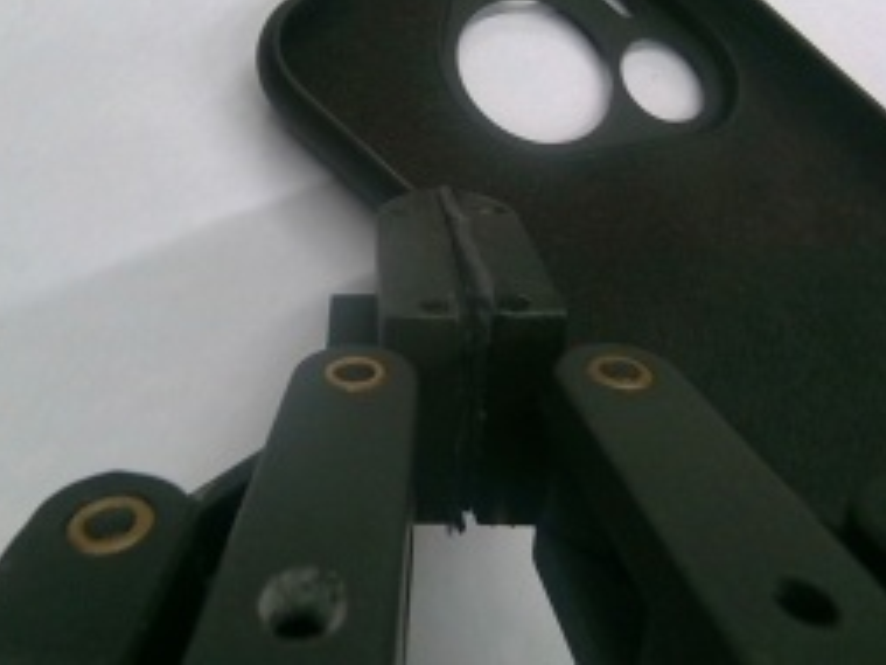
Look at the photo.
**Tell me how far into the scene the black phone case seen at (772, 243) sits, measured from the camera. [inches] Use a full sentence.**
The depth at the black phone case seen at (772, 243) is 5.0 in.

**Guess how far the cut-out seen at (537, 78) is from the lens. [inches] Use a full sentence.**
The distance between the camera and the cut-out seen at (537, 78) comes out to 5.1 in.

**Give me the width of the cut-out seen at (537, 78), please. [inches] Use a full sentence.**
The breadth of the cut-out seen at (537, 78) is about 1.1 in.

